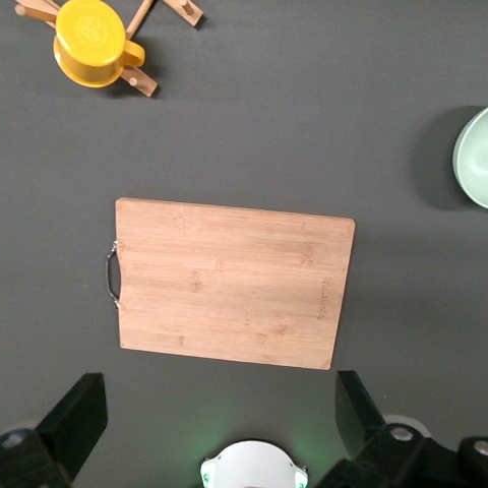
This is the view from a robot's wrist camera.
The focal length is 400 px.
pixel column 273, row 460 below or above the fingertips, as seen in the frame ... Below.
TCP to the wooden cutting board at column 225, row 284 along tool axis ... 0.407 m.
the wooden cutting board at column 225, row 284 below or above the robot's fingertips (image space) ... Above.
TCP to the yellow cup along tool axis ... 0.258 m.
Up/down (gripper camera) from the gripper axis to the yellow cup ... Up.
